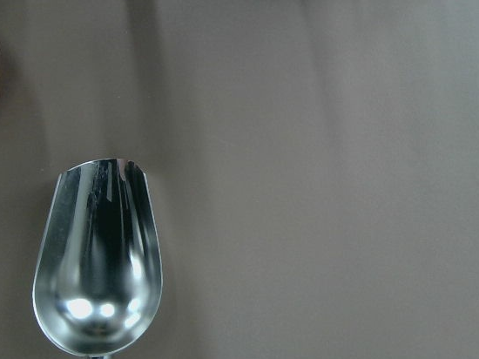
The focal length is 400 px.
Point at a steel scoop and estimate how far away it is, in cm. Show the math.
Location: (97, 286)
Edges: (37, 260), (160, 260)
Size in pixels = 160 - 37 = 123 px
True size: about 9.4 cm
Depth = focal length * true size / size in pixels = 400 * 9.4 / 123 = 30.6 cm
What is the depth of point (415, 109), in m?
0.35
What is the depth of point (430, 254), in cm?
35.0
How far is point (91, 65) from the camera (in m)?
0.35
